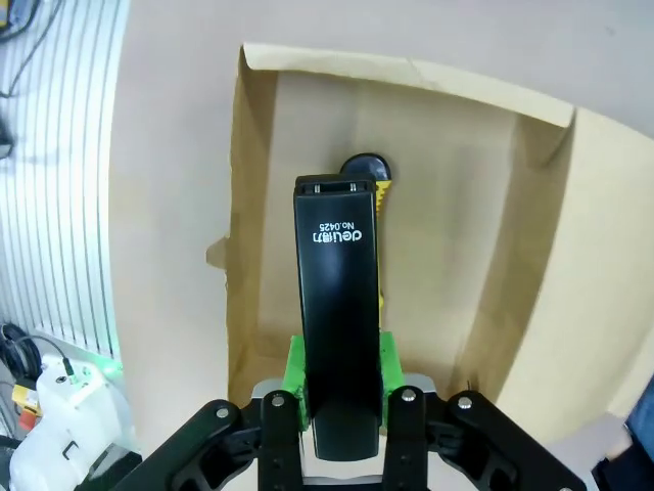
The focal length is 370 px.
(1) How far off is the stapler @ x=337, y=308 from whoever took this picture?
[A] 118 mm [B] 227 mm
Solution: A
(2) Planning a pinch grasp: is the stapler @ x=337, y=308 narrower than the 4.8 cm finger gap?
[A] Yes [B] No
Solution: A
